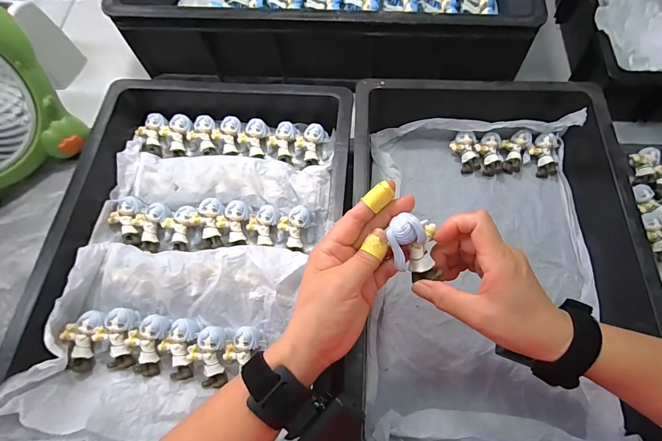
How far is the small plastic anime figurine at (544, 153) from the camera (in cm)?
48.4
